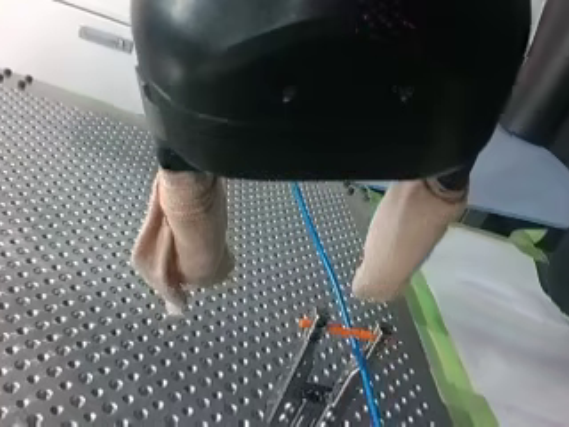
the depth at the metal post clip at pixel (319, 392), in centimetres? Looks like 23.3 cm.
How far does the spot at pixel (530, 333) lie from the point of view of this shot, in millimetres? It's 665 mm away.
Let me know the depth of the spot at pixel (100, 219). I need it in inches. 20.5 in.
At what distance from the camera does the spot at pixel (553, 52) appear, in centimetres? Its depth is about 123.6 cm.
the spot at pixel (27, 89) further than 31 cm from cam yes
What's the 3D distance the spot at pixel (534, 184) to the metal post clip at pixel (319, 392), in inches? ~38.6 in
